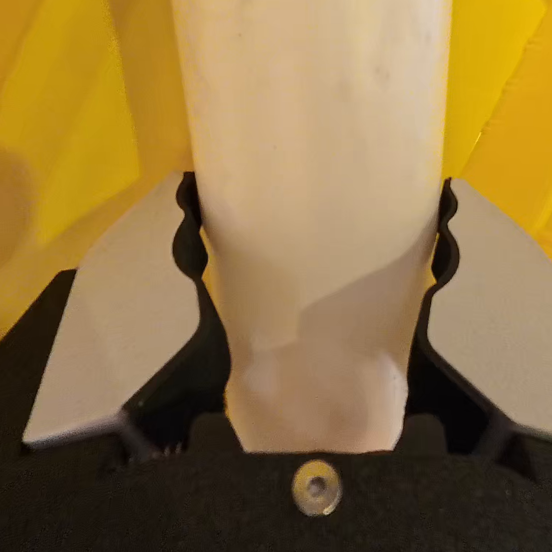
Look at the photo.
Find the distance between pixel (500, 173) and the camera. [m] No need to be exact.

0.17 m

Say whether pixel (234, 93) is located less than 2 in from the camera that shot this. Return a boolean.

false

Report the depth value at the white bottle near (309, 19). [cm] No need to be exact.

7 cm

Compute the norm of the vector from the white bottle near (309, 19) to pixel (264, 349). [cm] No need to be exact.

8 cm

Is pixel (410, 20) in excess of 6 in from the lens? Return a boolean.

false

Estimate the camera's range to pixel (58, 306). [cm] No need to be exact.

8 cm

